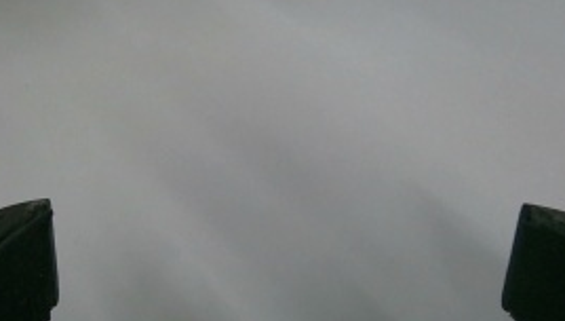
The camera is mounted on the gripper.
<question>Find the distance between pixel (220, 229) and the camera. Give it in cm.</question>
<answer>14.0 centimeters</answer>
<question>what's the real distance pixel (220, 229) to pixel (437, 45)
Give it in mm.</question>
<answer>112 millimeters</answer>
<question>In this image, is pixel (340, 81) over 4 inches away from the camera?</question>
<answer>Yes</answer>
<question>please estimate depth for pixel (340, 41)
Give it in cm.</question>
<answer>18.7 centimeters</answer>
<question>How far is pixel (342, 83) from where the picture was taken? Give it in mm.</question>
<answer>174 millimeters</answer>
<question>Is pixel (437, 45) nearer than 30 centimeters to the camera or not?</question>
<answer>Yes</answer>
